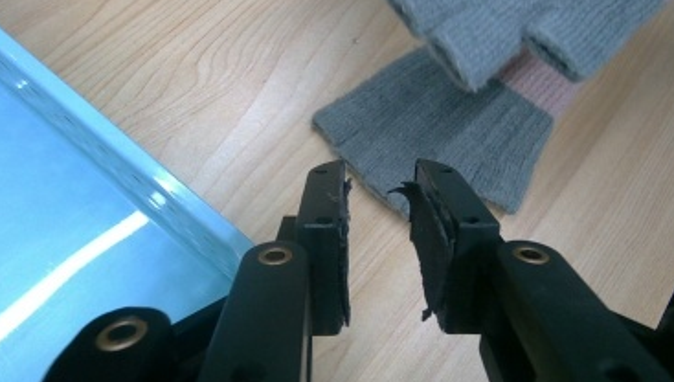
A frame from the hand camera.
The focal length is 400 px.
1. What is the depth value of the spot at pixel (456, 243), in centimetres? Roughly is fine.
8 centimetres
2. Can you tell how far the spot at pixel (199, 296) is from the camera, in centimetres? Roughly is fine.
18 centimetres
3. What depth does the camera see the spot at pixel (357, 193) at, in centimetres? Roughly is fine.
21 centimetres
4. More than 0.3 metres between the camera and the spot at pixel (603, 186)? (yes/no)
No
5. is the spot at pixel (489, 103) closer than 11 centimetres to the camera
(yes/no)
No
